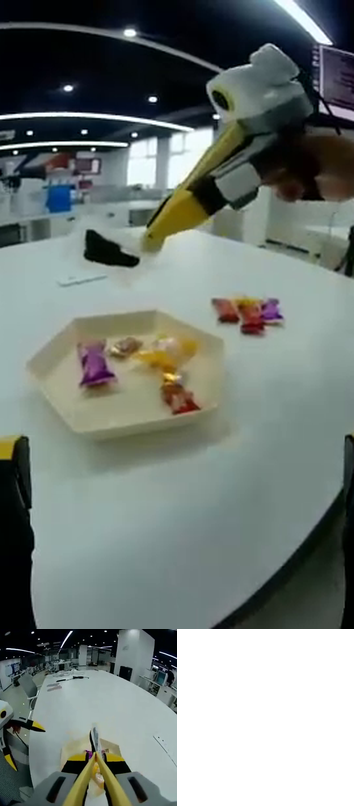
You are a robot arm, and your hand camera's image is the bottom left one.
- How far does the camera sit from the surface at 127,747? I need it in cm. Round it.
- ~29cm
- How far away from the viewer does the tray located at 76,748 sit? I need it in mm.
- ~284mm
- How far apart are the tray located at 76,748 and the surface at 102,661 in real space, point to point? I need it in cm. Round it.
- ~693cm
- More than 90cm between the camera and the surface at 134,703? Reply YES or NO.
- NO
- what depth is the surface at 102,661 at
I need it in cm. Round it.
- ~540cm
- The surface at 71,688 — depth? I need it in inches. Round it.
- ~28in
